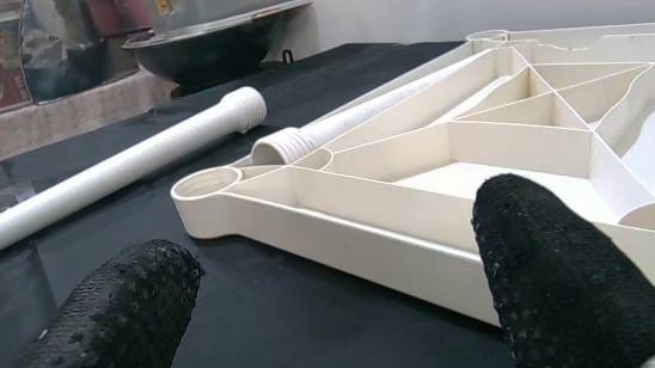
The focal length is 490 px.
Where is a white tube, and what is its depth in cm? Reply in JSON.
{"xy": [240, 110], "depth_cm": 56.1}
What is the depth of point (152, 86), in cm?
120.8
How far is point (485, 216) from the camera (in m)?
0.094
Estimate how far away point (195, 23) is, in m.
0.947
